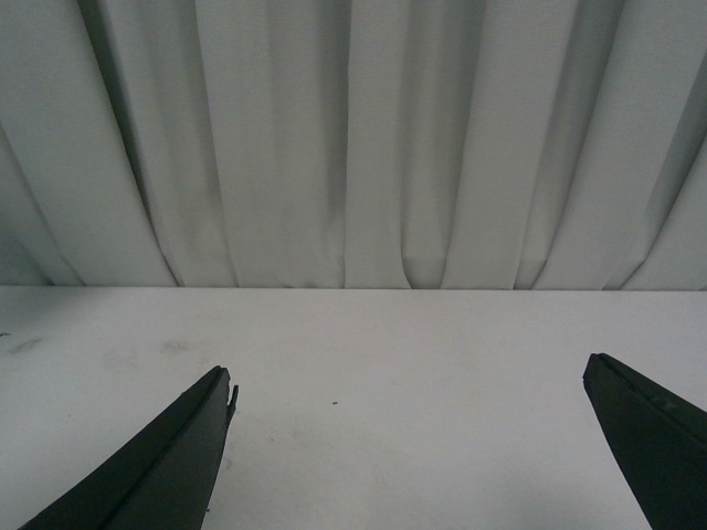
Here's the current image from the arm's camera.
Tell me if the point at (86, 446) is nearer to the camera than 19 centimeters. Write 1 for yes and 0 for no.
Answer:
0
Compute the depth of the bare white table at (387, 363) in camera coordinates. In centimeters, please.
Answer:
48.2 centimeters.
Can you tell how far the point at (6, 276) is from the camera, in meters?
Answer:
0.616 meters.
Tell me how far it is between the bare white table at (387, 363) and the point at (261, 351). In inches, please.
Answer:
5.7 inches.
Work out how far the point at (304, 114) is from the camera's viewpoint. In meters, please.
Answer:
0.459 meters.
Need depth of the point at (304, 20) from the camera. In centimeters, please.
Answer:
41.1 centimeters.
